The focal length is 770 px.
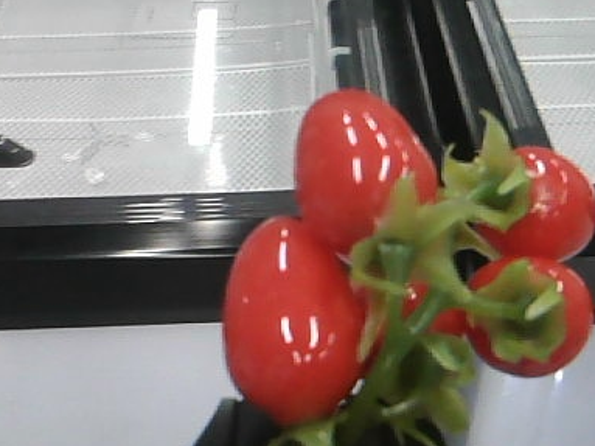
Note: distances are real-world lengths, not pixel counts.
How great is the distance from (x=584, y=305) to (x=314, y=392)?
0.168 ft

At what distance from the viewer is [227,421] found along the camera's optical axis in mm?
97

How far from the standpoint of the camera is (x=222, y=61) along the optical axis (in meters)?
0.73

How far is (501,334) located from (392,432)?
0.02m

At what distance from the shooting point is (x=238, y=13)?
2.579 ft

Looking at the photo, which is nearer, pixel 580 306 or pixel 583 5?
pixel 580 306

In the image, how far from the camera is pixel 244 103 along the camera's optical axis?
676mm

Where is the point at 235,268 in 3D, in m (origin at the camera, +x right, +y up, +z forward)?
(-0.009, -0.006, 0.107)

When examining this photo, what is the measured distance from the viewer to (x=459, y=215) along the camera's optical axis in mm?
98

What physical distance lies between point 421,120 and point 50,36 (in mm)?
382

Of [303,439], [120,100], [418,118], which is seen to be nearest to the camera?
[303,439]

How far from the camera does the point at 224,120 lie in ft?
2.16

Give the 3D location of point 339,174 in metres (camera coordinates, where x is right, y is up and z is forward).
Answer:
(0.005, 0.006, 0.098)

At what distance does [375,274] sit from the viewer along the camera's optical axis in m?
0.09

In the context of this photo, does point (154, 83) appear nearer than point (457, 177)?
No

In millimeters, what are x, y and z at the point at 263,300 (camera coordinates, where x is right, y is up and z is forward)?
(-4, -10, 95)

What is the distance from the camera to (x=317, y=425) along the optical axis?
9.2 cm

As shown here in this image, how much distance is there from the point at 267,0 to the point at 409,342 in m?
0.75

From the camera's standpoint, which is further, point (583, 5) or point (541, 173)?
point (583, 5)

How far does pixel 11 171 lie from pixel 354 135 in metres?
0.56

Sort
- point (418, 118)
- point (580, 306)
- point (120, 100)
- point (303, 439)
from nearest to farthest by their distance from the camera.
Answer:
point (303, 439) < point (580, 306) < point (418, 118) < point (120, 100)

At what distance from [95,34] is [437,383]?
0.74 m

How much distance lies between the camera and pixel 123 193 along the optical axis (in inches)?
22.97
